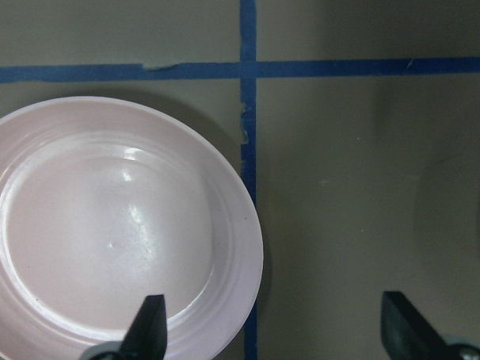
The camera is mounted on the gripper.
Robot, how far up or down in your own frame do you need to shift to line up with the white plate at column 116, row 207? Tell me briefly. -> Around 0.9 in up, I think.
How far must the arm move sideways so the gripper is aligned with the white plate at column 116, row 207? Tell me briefly. -> It's 3.8 in to the left.
From the camera, how far is the white plate at column 116, row 207? Tell me briefly. -> Roughly 9.6 in from the viewpoint.
